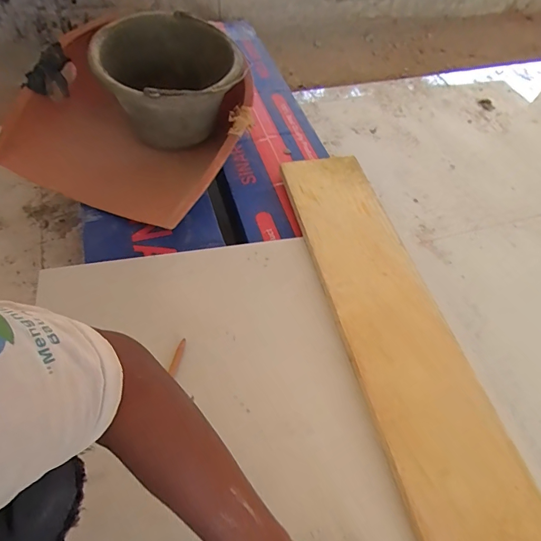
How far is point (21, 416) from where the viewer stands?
19.9 cm

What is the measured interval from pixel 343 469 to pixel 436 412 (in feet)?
0.443

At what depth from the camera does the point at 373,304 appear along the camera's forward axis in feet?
1.879

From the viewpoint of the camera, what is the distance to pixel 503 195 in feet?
3.174

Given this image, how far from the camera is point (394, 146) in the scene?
1.039m

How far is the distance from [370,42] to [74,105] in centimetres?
107.4

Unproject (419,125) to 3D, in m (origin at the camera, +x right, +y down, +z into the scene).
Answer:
(0.414, -0.406, 1.091)

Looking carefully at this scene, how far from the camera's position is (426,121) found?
1104mm

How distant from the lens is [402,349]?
0.533 metres

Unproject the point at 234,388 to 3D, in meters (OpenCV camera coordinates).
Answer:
(-0.047, 0.151, 0.510)

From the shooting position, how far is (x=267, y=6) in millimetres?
1218

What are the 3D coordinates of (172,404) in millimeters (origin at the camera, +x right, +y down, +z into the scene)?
(-70, 96, 283)

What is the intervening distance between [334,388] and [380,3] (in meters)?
1.402

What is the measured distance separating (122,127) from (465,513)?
0.767 meters

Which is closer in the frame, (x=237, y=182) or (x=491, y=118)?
(x=237, y=182)

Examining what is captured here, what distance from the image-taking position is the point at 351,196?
0.695 meters

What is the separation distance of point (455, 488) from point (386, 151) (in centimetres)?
80.0

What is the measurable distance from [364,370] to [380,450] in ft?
0.307

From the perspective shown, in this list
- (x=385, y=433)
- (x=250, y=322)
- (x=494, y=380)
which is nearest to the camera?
(x=385, y=433)

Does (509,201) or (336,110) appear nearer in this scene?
(509,201)

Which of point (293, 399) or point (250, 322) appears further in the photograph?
point (250, 322)

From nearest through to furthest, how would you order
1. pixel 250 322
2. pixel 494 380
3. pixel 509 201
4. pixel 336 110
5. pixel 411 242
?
1. pixel 250 322
2. pixel 494 380
3. pixel 411 242
4. pixel 509 201
5. pixel 336 110

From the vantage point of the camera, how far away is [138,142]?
2.380 feet
